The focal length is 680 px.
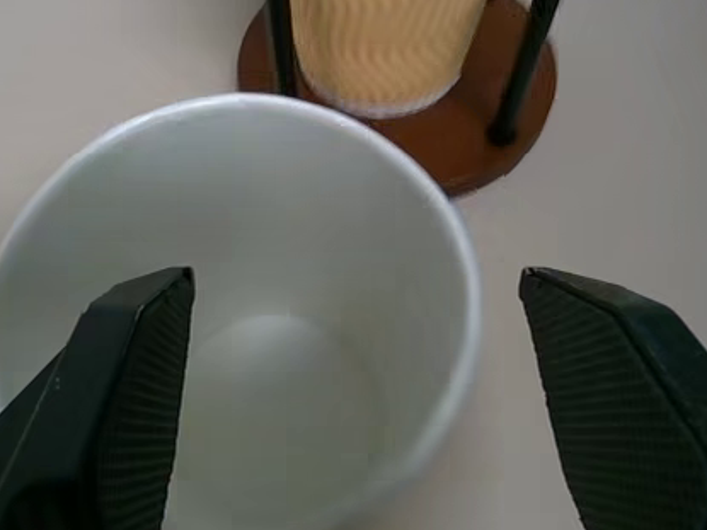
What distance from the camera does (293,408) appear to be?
0.17 metres

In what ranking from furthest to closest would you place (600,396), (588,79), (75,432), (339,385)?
(588,79) > (339,385) > (600,396) > (75,432)

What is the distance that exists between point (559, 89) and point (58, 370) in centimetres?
20.3

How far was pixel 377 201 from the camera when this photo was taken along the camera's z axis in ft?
0.46

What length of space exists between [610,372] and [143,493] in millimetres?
55

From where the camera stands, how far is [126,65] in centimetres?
23.3

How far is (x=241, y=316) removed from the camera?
0.610ft

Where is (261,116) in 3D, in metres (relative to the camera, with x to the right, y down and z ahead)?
(-0.019, -0.030, 0.134)

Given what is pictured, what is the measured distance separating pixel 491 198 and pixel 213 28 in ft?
0.39

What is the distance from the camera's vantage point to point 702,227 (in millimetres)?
210

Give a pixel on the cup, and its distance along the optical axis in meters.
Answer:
(237, 339), 0.184 meters

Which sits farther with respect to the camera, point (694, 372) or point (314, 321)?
point (314, 321)

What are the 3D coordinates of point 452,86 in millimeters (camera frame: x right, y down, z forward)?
(31, -57, 216)

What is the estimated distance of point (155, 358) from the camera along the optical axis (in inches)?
3.19

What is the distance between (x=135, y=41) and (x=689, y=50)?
0.644 ft

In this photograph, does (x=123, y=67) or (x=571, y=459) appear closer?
(x=571, y=459)

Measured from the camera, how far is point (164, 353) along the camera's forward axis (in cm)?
8.5

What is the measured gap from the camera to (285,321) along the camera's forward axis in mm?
187
